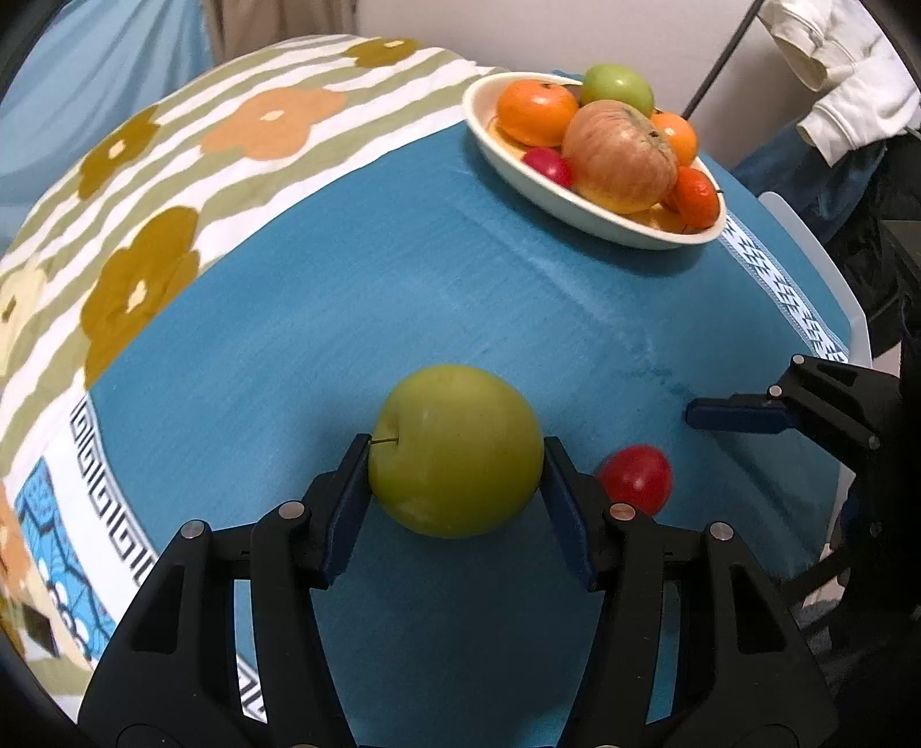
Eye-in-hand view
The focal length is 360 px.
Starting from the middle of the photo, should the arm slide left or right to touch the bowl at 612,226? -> right
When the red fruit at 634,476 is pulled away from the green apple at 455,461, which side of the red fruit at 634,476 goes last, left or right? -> left
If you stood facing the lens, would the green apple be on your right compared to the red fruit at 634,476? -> yes
